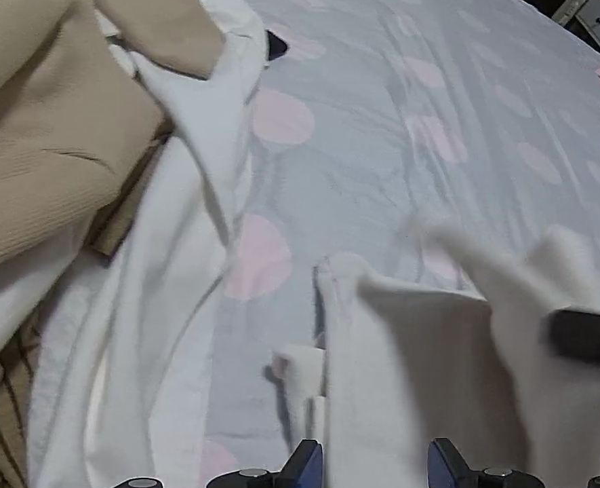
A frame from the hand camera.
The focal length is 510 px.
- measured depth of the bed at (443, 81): 56.6 centimeters.
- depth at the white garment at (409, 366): 24.1 centimeters.
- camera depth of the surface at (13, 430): 15.0 centimeters.
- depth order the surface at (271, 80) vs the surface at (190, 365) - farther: The surface at (271, 80).
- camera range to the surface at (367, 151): 40.1 centimeters.
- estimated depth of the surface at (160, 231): 21.4 centimeters.
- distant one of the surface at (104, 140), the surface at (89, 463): The surface at (104, 140).
